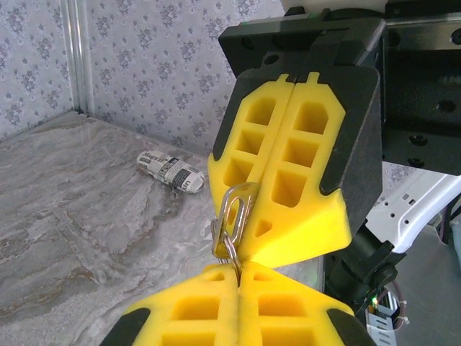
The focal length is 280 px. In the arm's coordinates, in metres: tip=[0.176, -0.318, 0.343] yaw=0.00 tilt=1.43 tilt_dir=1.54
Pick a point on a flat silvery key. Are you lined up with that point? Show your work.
Flat silvery key: at (241, 204)
Spot straight below the gripper: (238, 279)
Error right in the image ~ -0.003 m
Error up in the image ~ 0.011 m
Image right, in the arm's axes = (cos(yaw), sin(yaw)) = (cos(0.00), sin(0.00)) = (1.000, 0.000)
Image up, in the arm's axes = (-sin(yaw), cos(yaw)) = (0.000, 1.000)
Move = error right * image right + error up * image up = -0.003 * (1.000, 0.000) + 0.011 * (0.000, 1.000) = (-0.003, 0.011) m
Target = tip + move = (0.176, -0.318) + (-0.003, 0.011) = (0.173, -0.307) m
Length of the move = sqrt((-0.003)**2 + 0.011**2) = 0.011 m
Lined up (within 0.02 m)? 0.011 < 0.02, so yes
